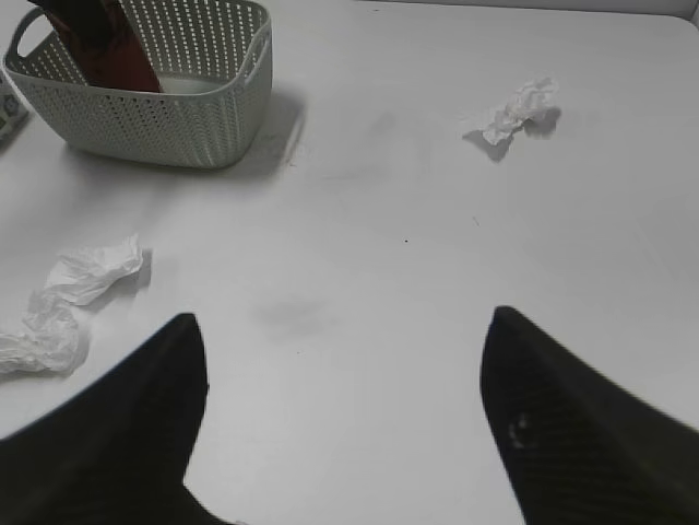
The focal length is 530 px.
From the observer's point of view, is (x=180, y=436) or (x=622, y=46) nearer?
(x=180, y=436)

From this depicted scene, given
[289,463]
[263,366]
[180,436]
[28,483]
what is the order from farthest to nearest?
1. [263,366]
2. [289,463]
3. [180,436]
4. [28,483]

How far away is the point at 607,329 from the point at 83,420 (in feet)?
1.199

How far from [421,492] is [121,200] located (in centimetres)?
36.3

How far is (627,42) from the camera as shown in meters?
0.585

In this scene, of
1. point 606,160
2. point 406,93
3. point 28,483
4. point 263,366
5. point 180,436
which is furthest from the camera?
point 406,93

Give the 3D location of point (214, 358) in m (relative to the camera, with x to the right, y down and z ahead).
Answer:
(-0.101, 0.085, 0.394)

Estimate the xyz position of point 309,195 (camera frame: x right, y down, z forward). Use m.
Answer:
(-0.038, -0.043, 0.482)

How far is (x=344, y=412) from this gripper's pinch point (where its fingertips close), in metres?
0.251

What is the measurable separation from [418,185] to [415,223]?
46 mm

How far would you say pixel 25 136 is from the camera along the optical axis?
57.2 cm

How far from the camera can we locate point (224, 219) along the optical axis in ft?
1.553

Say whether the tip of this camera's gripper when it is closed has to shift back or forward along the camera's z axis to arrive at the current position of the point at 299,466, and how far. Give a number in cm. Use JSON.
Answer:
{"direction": "forward", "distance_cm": 21.8}

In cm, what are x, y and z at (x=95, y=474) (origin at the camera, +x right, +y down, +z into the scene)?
(-3.3, 2.9, 6.9)

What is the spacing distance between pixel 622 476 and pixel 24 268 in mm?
505

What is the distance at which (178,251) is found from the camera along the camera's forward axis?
456 mm

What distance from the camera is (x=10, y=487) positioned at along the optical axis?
0.201 ft

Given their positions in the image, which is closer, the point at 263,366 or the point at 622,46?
the point at 263,366

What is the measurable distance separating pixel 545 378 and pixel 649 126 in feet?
1.599

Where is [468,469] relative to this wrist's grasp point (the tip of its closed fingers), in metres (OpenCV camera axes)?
(0.071, 0.112, 0.205)

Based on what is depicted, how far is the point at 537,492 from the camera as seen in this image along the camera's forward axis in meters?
0.096

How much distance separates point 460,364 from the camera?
0.368 metres

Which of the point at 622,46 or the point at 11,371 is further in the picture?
the point at 622,46

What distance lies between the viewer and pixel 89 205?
1.641ft

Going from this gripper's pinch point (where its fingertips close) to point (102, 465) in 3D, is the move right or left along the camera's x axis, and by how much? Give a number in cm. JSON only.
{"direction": "left", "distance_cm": 3.2}

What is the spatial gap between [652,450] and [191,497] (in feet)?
1.063

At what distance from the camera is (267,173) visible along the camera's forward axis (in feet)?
1.653
